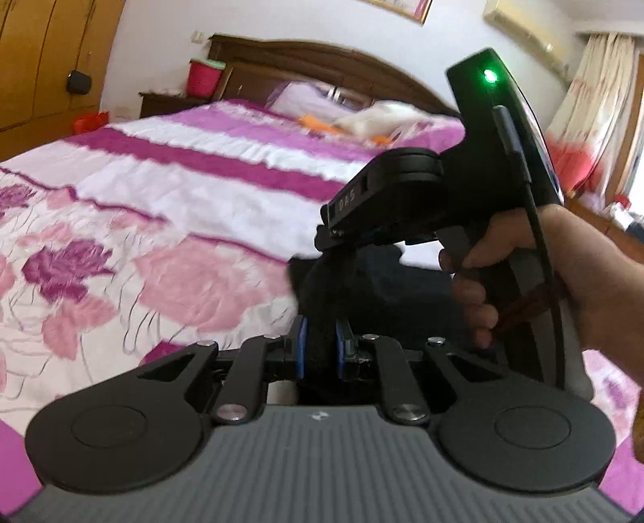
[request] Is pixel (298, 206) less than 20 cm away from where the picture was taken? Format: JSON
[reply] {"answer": false}
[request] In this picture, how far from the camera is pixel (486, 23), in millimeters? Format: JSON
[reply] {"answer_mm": 1600}
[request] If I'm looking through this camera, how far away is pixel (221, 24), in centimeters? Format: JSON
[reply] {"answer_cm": 161.1}
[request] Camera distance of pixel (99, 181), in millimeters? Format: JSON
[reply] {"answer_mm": 349}
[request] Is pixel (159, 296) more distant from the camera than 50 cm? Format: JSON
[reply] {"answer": false}
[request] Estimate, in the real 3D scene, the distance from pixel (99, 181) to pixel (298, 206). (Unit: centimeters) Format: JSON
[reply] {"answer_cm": 31.9}
